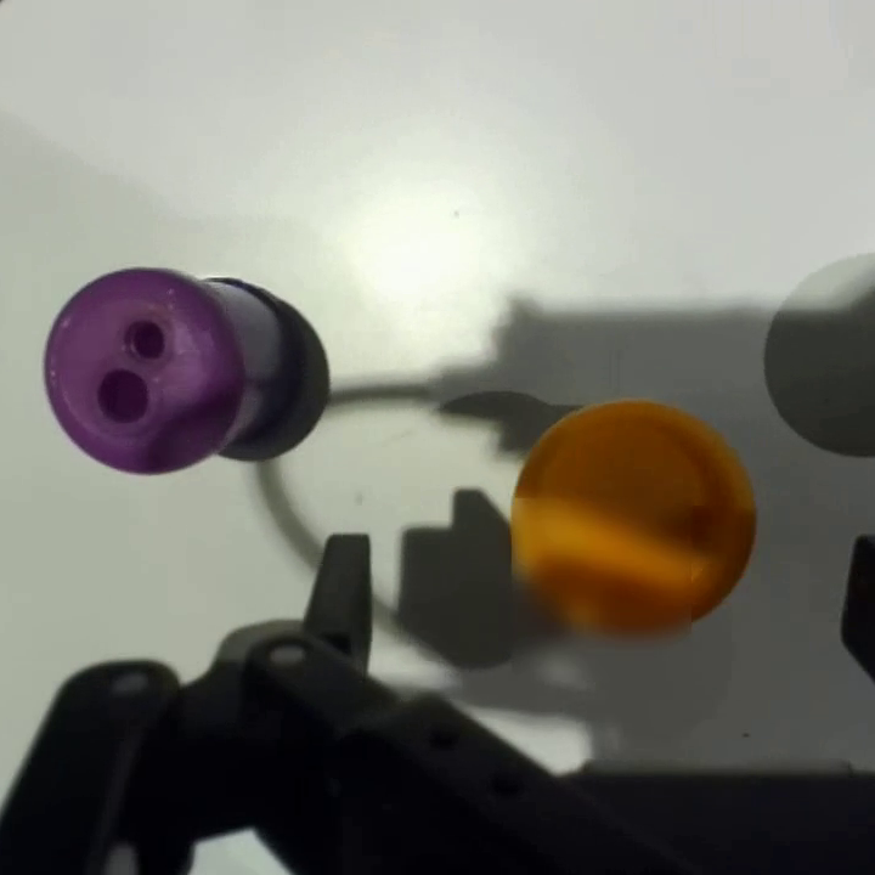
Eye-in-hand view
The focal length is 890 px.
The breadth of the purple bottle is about four centimetres.
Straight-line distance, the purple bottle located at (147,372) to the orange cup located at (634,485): eleven centimetres.
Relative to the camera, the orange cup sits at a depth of nineteen centimetres.
